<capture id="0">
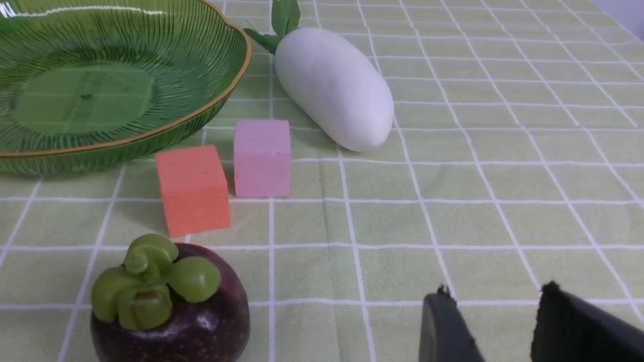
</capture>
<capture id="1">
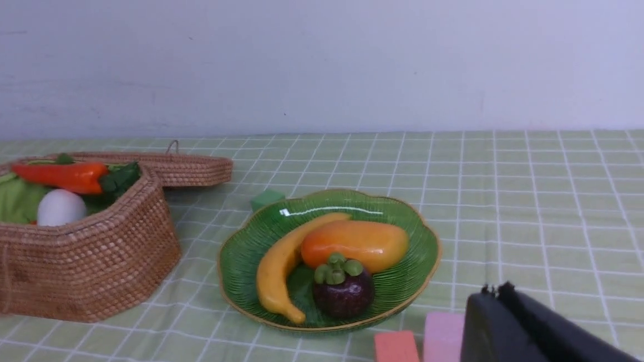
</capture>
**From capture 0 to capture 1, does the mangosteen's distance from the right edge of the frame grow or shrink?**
shrink

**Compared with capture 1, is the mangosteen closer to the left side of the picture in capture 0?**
yes

